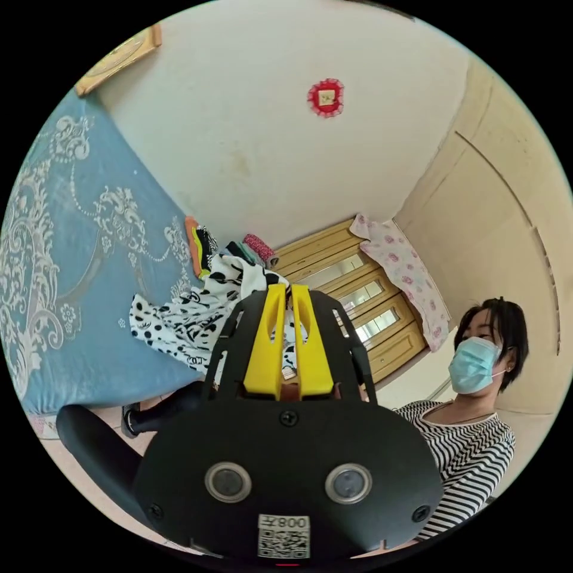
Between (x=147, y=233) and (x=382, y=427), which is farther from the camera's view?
(x=147, y=233)

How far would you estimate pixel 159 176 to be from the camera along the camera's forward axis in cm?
74.2

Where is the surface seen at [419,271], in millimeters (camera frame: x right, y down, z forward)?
(1832, -276, 1934)

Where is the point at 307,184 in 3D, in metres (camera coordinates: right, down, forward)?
(0.176, -1.055, 1.453)

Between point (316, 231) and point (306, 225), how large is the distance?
30.2cm

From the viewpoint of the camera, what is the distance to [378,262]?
2.126 meters

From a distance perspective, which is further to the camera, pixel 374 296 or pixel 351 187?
pixel 374 296

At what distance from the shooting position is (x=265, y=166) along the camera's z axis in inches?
43.39

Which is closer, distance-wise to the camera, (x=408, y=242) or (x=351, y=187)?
(x=351, y=187)

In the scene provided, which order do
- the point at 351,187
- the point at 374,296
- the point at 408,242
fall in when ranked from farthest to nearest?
the point at 408,242
the point at 374,296
the point at 351,187

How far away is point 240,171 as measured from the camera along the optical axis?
41.35 inches

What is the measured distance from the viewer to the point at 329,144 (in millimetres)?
1071

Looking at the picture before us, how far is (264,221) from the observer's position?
5.680ft

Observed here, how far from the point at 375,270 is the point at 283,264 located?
1256mm

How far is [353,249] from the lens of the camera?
218.8 cm

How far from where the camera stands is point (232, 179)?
1.083 meters

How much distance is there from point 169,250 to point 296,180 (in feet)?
4.048

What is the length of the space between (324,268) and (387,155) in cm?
162.9

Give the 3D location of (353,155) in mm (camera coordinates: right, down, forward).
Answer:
(617, -1324, 1247)

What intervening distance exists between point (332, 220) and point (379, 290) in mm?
1202

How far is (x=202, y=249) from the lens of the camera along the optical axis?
1048 mm

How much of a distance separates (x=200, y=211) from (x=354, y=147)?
1.523 m

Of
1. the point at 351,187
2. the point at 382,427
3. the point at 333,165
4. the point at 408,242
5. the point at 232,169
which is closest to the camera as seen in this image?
the point at 382,427
